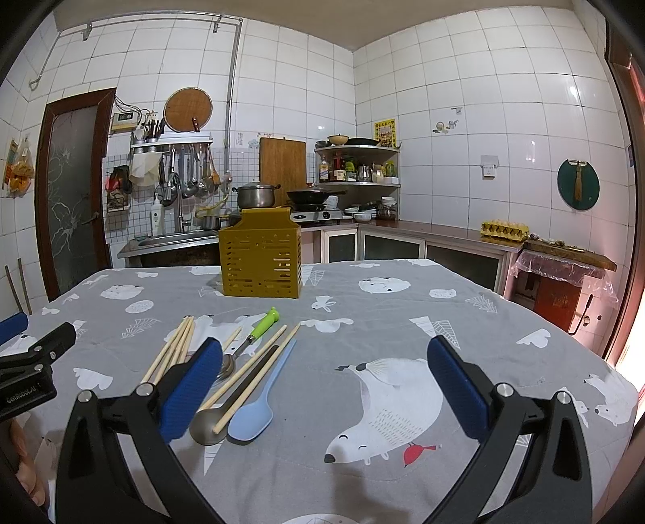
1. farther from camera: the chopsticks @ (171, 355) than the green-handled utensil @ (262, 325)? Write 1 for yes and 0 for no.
0
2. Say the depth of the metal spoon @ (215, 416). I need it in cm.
17.4 cm
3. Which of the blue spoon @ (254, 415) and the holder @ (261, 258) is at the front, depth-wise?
the blue spoon
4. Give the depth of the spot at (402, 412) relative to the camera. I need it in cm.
18.7 cm
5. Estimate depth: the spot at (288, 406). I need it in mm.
200 mm
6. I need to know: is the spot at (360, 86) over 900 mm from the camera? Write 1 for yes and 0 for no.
1
